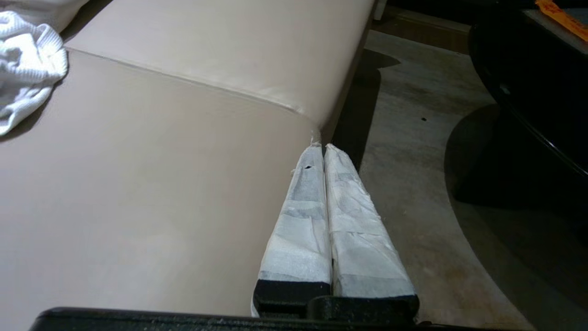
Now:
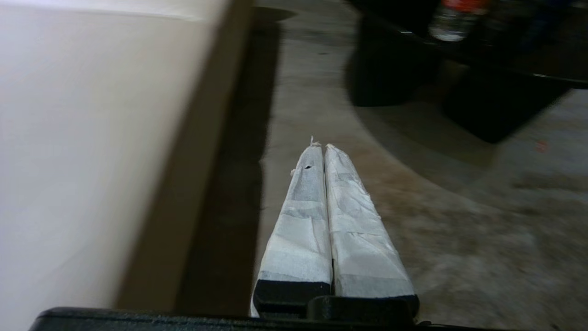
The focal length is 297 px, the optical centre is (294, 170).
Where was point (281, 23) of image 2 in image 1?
[382, 71]
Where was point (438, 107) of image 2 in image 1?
[568, 225]
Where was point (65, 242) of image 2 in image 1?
out of view
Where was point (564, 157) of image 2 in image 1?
out of view
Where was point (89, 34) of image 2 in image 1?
[170, 127]
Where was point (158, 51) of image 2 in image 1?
[248, 172]
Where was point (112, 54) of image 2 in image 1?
[190, 168]
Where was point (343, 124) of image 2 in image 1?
[437, 224]
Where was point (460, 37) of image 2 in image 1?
out of view
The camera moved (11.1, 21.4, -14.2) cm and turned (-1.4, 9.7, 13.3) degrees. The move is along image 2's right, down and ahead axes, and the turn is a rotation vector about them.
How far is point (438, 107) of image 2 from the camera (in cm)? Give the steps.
In image 1: (568, 225)
Lens distortion: small
With the camera's turn undone = (568, 225) rotated by (1.4, -9.7, -13.3) degrees = (490, 160)
Shift in y = 160 − 107 = 53 px
Pixels from centre = 160 − 170 = -10 px
Depth = (focal length × move down − pixels from centre × move ahead) ÷ shift = (297 × 21.4 − (-10) × (-14.2)) ÷ 53 = (6355.8 − 142) ÷ 53 = 6213.8 ÷ 53 = 117.2 cm
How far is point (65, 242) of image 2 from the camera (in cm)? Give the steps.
In image 1: out of view, so can't triangulate
Depth by eye ≈ 28.1 cm
